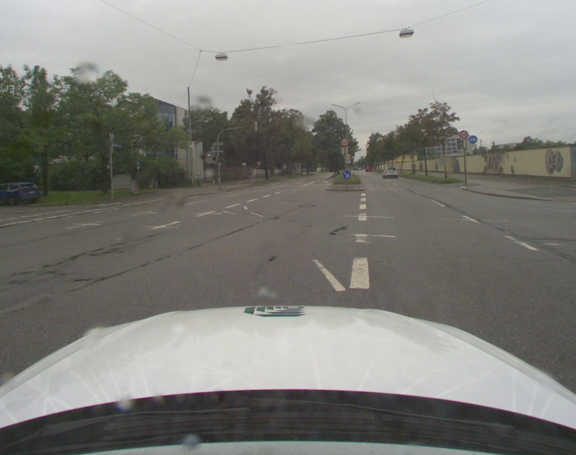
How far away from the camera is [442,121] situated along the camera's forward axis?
2922 centimetres

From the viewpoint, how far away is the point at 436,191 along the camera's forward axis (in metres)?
22.4

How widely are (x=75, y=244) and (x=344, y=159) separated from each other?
5382 centimetres

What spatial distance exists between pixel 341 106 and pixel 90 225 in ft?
140

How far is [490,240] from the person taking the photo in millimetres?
7732

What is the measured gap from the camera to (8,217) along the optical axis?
17425 millimetres

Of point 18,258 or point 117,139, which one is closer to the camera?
point 18,258

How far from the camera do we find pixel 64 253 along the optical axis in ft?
24.8

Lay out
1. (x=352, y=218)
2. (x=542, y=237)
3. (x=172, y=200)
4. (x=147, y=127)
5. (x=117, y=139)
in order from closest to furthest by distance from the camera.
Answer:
1. (x=542, y=237)
2. (x=352, y=218)
3. (x=172, y=200)
4. (x=117, y=139)
5. (x=147, y=127)

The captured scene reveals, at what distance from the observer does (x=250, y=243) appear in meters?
7.79

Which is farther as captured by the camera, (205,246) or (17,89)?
(17,89)

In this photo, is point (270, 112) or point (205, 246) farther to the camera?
point (270, 112)

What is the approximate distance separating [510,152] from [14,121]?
4224cm

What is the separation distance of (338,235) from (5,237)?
9.42 meters

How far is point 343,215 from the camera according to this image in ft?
39.2

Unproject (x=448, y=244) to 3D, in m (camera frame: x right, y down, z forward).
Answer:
(3.01, 0.28, 7.25)

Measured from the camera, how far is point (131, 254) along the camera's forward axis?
7129mm

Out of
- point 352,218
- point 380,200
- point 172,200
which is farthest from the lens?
point 172,200

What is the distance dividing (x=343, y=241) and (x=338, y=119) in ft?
182

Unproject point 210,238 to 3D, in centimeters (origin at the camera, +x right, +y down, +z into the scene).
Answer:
(-178, 23, 841)

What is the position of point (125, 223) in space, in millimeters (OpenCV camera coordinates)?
(-5533, -144, 12319)

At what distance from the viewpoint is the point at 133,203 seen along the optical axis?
2294 centimetres

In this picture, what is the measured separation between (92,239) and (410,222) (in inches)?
331
